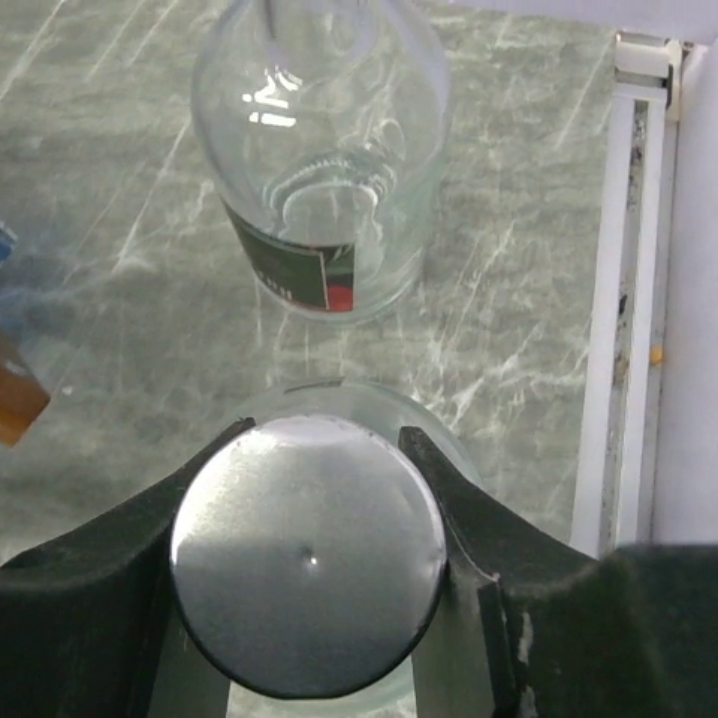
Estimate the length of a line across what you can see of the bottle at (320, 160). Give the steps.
True span ≈ 8.4 cm
Edge pixels: (210, 160), (443, 160)
Span in the image = 443 − 210 = 233 px
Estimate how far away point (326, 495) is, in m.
0.08
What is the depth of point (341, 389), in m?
0.34
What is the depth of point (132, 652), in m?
0.07
